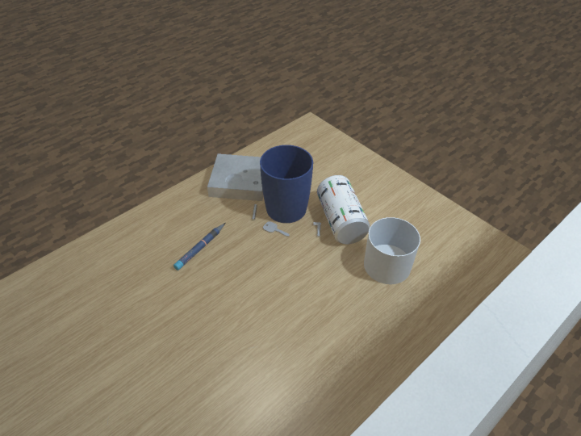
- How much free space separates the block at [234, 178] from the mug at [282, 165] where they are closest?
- 9 mm
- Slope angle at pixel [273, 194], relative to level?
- 87°
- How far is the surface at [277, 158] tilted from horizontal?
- 88°
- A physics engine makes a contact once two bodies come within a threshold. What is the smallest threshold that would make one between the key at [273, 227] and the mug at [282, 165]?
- 8 mm
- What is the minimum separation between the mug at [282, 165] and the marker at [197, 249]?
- 81 mm
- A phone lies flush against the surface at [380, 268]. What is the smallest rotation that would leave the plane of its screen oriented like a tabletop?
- 89°
